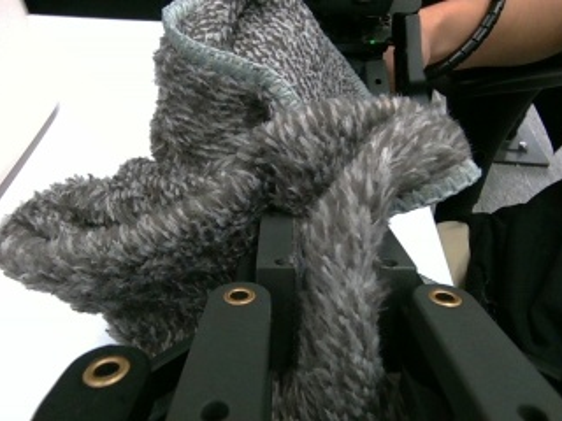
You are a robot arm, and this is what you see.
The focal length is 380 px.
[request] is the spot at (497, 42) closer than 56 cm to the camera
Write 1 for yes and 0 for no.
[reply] 1
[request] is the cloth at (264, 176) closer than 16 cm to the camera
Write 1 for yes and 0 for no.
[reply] 1
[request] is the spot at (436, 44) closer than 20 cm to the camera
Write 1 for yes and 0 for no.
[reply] 0
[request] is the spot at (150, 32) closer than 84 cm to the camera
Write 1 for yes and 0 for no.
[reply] 1
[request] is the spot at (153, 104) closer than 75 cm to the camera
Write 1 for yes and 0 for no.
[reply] 1
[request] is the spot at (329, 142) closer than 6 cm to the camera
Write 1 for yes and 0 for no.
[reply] 0
